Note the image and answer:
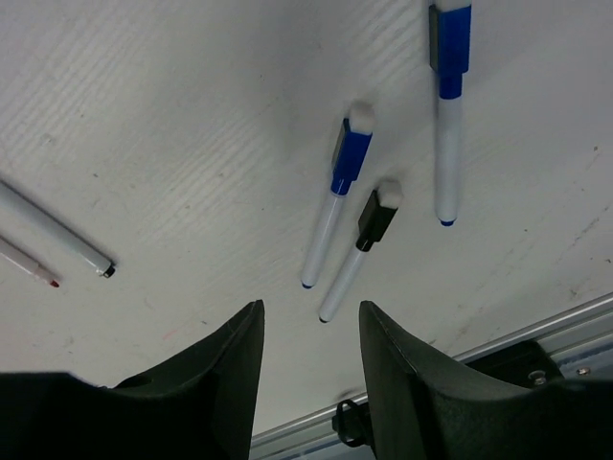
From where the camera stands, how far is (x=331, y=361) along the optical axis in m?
0.298

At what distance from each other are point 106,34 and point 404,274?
19.1 cm

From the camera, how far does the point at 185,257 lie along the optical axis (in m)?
0.218

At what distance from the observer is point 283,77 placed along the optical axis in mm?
153

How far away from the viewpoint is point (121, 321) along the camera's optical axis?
25.7 centimetres

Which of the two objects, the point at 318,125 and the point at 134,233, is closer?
the point at 318,125

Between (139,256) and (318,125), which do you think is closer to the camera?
(318,125)

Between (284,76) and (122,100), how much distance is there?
0.070 metres

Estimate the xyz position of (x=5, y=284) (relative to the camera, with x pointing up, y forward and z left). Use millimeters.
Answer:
(-30, 229, 190)

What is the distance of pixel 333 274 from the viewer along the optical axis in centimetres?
23.1

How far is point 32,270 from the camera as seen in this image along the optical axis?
0.216 meters

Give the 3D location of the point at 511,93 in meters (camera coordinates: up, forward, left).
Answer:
(0.061, 0.159, -0.085)

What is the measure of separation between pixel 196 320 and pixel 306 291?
81mm

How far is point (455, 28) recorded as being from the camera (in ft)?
0.429

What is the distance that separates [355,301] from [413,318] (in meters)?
0.046

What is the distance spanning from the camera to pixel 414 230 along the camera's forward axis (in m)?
0.209

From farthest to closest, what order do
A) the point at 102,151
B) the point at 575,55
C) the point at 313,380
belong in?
the point at 313,380 > the point at 102,151 > the point at 575,55

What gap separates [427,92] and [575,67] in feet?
0.197

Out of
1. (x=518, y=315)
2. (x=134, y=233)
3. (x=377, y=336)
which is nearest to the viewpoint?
(x=377, y=336)

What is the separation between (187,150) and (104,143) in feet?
0.121

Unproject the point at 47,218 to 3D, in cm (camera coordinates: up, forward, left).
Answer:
(0.9, 19.5, 14.0)

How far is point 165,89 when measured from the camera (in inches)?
6.08

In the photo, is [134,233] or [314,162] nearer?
[314,162]
